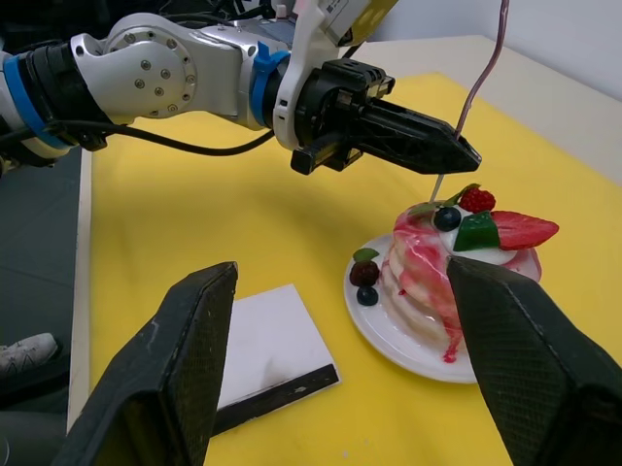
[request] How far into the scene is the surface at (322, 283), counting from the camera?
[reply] 27.6 cm from the camera.
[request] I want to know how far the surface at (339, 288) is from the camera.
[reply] The camera is 27.3 cm from the surface at (339, 288).
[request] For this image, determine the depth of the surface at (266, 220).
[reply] Looks like 32.0 cm.
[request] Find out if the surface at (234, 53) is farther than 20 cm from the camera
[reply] yes
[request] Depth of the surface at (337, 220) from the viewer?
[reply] Maybe 32.4 cm.
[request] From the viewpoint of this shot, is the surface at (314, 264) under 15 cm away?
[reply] no
